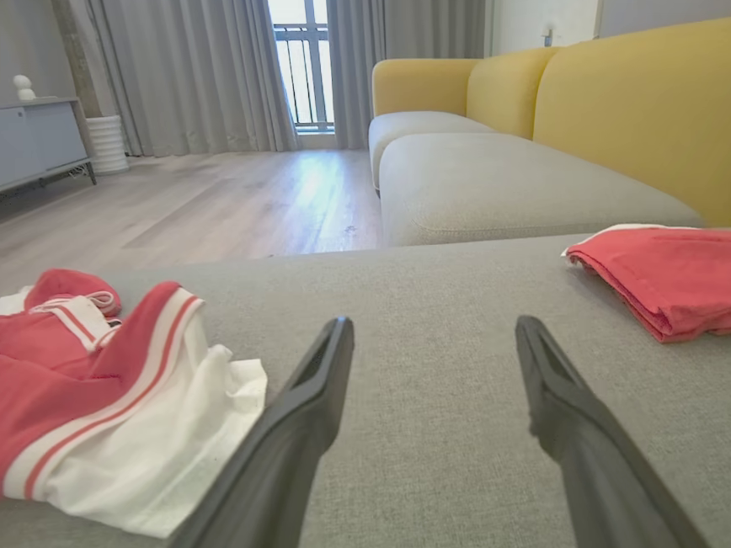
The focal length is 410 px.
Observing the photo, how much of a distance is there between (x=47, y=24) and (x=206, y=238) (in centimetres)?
237.8

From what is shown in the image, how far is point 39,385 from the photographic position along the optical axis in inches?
8.90

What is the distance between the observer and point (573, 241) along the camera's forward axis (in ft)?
1.479

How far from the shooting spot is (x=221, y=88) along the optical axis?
3.579m

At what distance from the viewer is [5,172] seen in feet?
6.920

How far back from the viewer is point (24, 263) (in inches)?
63.84

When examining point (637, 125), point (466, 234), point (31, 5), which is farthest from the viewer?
point (31, 5)

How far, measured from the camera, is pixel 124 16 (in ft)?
11.104

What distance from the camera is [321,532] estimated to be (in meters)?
0.179

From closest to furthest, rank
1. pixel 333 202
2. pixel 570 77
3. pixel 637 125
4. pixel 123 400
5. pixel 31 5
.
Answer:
pixel 123 400
pixel 637 125
pixel 570 77
pixel 333 202
pixel 31 5

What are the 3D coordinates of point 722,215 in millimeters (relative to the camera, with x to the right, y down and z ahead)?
(659, -112, 665)

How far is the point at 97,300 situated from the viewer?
36.2cm

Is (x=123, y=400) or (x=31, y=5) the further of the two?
(x=31, y=5)

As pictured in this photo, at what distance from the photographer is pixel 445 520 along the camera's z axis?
175 millimetres

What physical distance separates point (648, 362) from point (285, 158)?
338.6 cm

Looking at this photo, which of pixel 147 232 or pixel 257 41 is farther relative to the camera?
pixel 257 41

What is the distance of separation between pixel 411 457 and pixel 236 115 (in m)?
3.885

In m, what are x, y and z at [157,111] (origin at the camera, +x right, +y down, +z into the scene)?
(-1.650, -1.306, 3.637)

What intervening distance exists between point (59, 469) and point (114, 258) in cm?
161.5

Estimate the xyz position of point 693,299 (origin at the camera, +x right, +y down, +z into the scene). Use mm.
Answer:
(223, 16, 247)

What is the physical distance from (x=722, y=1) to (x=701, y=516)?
4.698 feet

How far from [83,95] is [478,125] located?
8.511 feet
